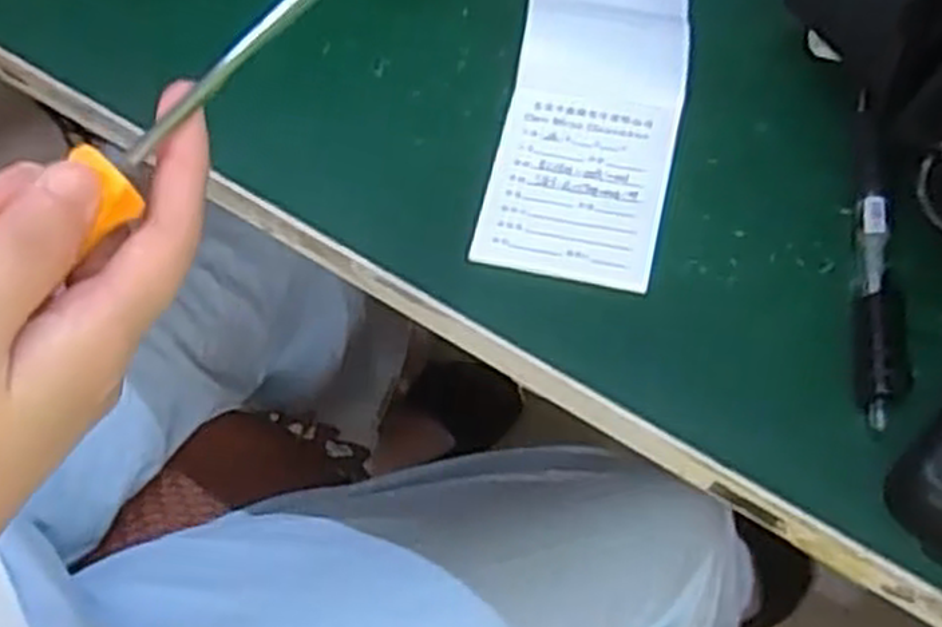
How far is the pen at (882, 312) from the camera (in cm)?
34.8
